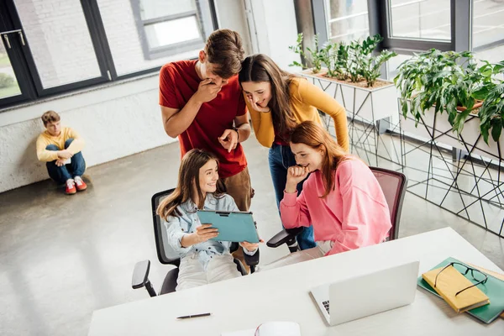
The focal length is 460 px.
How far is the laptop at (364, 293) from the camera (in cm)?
141.9
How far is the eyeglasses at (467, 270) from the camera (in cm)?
152.8
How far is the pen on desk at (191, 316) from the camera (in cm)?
159.5
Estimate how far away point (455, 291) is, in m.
1.489
